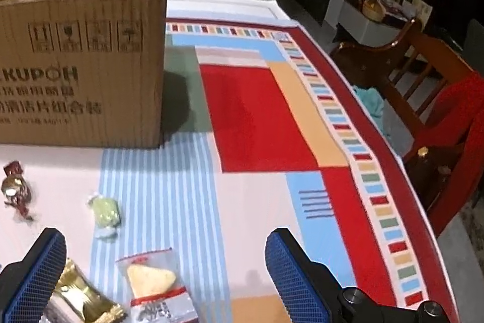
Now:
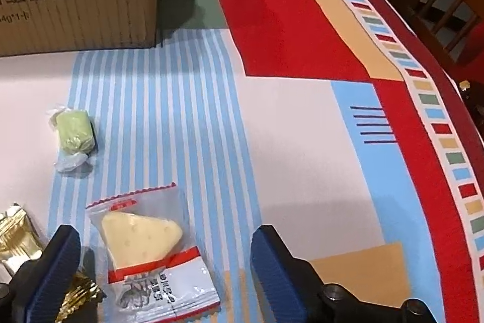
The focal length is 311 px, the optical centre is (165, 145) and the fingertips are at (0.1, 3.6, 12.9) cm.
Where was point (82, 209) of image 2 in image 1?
[112, 262]
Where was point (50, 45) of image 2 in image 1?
[82, 142]
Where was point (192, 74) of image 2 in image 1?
[185, 171]
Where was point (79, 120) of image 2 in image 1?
[110, 205]
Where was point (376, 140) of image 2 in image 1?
[317, 215]
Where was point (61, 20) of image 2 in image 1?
[93, 128]
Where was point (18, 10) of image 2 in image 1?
[61, 118]
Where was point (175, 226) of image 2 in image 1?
[171, 274]
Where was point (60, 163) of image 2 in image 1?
[97, 232]
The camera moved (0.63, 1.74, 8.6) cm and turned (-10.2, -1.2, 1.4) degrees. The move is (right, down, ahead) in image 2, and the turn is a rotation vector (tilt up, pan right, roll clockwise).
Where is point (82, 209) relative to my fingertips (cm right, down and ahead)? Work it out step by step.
In image 1: (112, 262)
Lens distortion: small
With the camera's turn undone = (112, 262) rotated by (10.2, 1.2, -1.4) degrees = (123, 203)
Parallax in x = 123 - 82 = 41 px
Pixels from centre = 123 - 165 = -42 px
Depth = (focal length · move right - pixels from centre · move ahead) / parallax = (311 · 0.63 - (-42) · 8.6) / 41 = (195.93 - (-361.2)) / 41 = 557.13 / 41 = 13.6 cm
Right of the camera ≈ -3.8 cm
Down from the camera ≈ 2.9 cm
Offset = (right, down, depth) - fingertips = (-3.8, 2.9, 13.6) - (0.1, 3.6, 12.9) = (-3.9, -0.7, 0.7) cm
Between the fingers? maybe
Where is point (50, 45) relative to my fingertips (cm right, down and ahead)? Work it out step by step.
In image 1: (82, 142)
Lens distortion: too large to triangulate
Depth by eye ≈ 19.2 cm
Right of the camera ≈ -7.8 cm
Down from the camera ≈ -6.7 cm
Offset = (right, down, depth) - fingertips = (-7.8, -6.7, 19.2) - (0.1, 3.6, 12.9) = (-7.9, -10.3, 6.3) cm
Between the fingers? no
